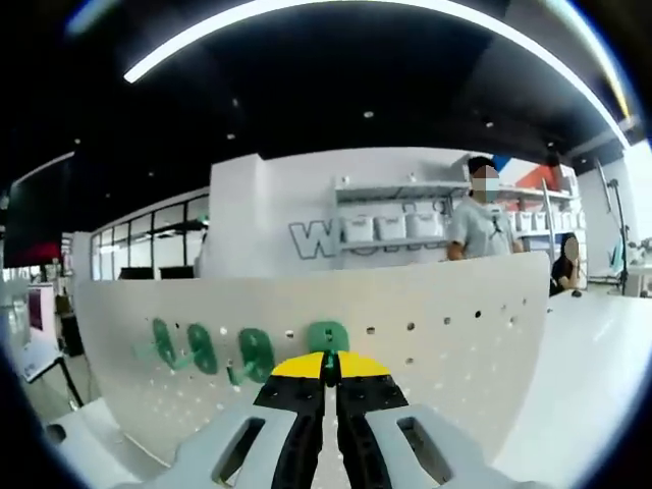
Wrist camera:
### Looking at this photo, is the spot at [361, 397] or the spot at [373, 114] farther from where the picture was taken?
the spot at [373, 114]

### What's the depth of the spot at [326, 194] in this frame? Roughly is fine.
2.6 m

### Estimate the camera's range to the spot at [446, 403]. Roughly is fine.
0.1 m

### In terms of distance to the camera, which is greater: the pegboard at [429, 357] or the spot at [310, 161]?
the spot at [310, 161]

### How much distance lies between the green hook at [327, 337] and the spot at [174, 268], point to point? Roughly is fine.
3.6 m

### What's the depth to the spot at [203, 266]? Roughly is fine.
2.3 m

